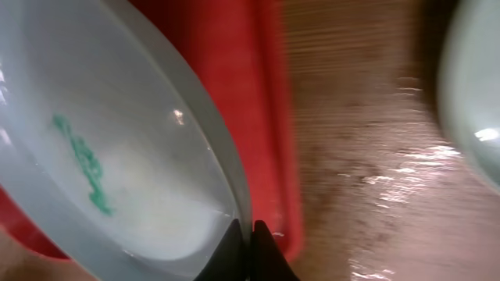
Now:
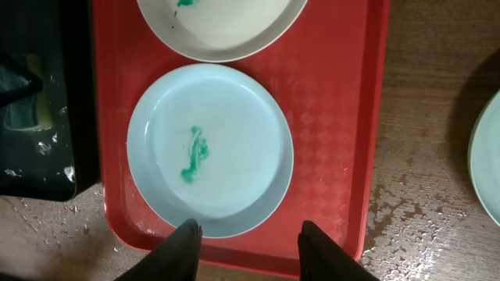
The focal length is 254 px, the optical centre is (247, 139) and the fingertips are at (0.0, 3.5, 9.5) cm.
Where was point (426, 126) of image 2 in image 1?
[374, 40]
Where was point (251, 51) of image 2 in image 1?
out of view
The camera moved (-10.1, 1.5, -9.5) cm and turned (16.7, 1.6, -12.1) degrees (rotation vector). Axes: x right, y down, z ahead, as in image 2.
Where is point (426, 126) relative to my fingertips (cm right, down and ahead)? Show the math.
Same point in image 1: (374, 40)
Lens distortion: small
Corrected for the turn = (374, 40) rotated by (-16.7, -1.6, 12.1) degrees = (368, 144)
Parallax in x = 368 − 426 = -58 px
Pixels from centre = 368 − 247 = 121 px
Depth = (focal length × move right − pixels from centre × move ahead) ÷ parallax = (254 × (-10.1) − 121 × (-9.5)) ÷ (-58) = (-2565.4 − (-1149.5)) ÷ (-58) = -1415.9 ÷ (-58) = 24.4 cm
Right of the camera ≈ 17.4 cm
Down from the camera ≈ -1.3 cm
From the fingertips = (right, down, depth) − fingertips = (17.4, -1.3, 24.4) − (0.0, 3.5, 9.5) = (17.4, -4.8, 14.9) cm
Would closing now pinch that exact spot? no
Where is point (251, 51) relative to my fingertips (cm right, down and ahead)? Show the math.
Same point in image 1: out of view, so can't triangulate
Depth ≈ 25.3 cm
Right of the camera = (x − centre x) × depth ÷ focal length = (251 − 247) × 25.3 ÷ 254 = 0.4 cm
Down from the camera = (y − centre y) × depth ÷ focal length = (51 − 139) × 25.3 ÷ 254 = -8.8 cm
From the fingertips = (right, down, depth) − fingertips = (0.4, -8.8, 25.3) − (0.0, 3.5, 9.5) = (0.4, -12.3, 15.8) cm
Would closing now pinch that exact spot? no
